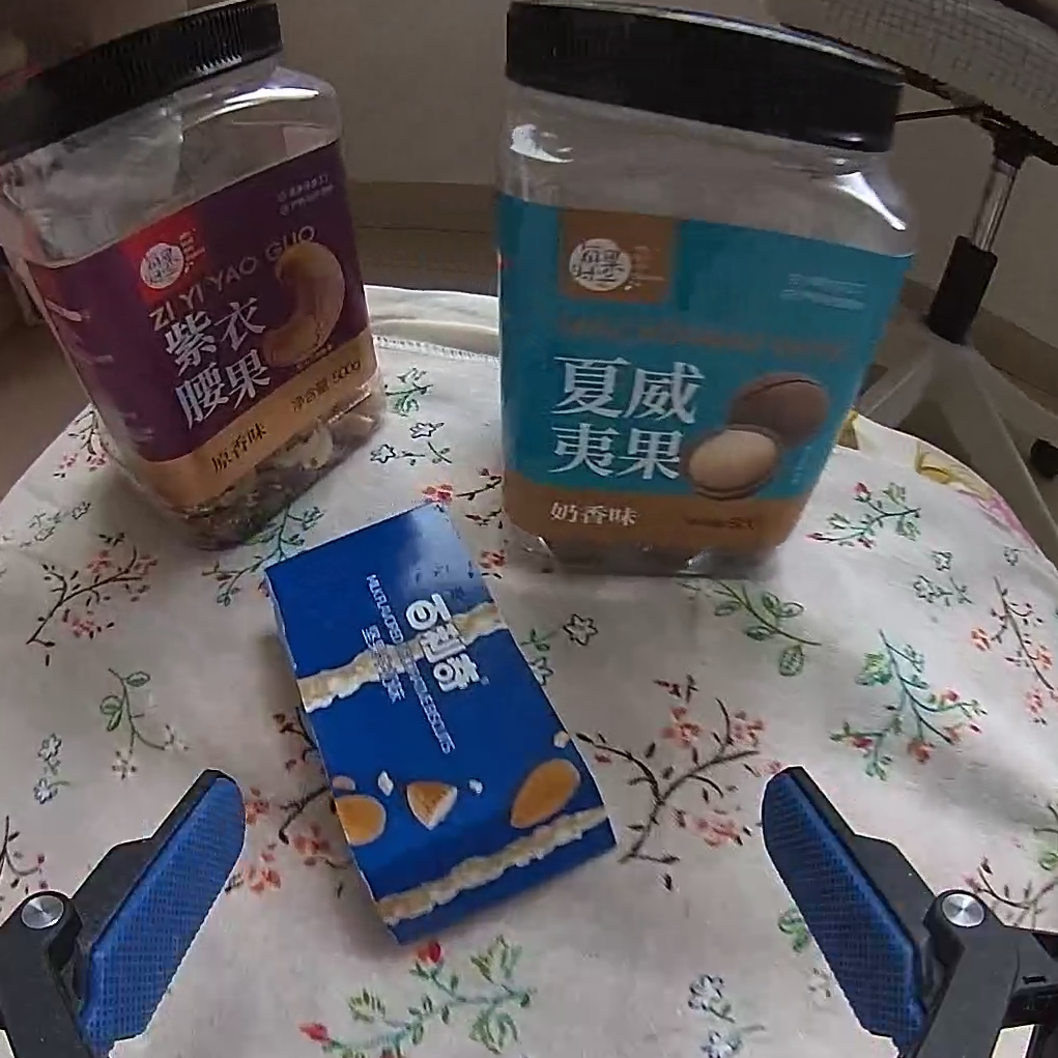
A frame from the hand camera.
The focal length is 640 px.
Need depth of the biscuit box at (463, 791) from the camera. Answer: about 13.4 centimetres
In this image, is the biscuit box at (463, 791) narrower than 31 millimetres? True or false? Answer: false
